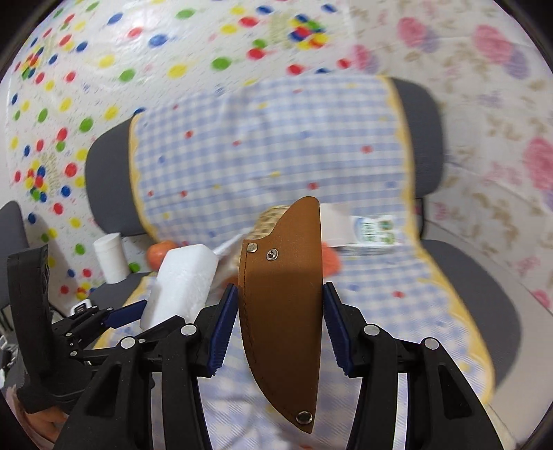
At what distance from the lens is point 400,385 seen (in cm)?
15.5

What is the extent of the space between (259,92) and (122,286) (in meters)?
0.50

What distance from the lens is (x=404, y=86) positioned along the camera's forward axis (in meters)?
0.31

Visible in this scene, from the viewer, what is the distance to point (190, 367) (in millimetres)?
60

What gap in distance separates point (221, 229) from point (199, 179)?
107mm

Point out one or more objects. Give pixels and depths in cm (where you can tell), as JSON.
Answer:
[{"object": "white carton", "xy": [366, 228], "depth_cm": 36.8}, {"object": "brown leather sheath", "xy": [282, 305], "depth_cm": 11.6}, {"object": "grey office chair", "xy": [484, 294]}]

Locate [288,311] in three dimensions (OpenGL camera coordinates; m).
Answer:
(0.005, -0.042, -0.113)

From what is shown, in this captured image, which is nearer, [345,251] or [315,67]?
[345,251]

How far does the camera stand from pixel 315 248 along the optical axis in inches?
5.14

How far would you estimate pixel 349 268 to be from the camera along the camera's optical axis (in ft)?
1.14

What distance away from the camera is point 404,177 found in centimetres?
36.2

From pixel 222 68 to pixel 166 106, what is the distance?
22.7 centimetres

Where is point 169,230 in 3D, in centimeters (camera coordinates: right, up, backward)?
(-23.7, 1.1, -42.0)

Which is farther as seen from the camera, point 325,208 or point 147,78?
point 147,78

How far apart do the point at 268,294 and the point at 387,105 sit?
16.59 inches

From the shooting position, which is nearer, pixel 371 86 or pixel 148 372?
pixel 148 372

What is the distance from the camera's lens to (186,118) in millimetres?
339

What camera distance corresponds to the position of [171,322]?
148 millimetres
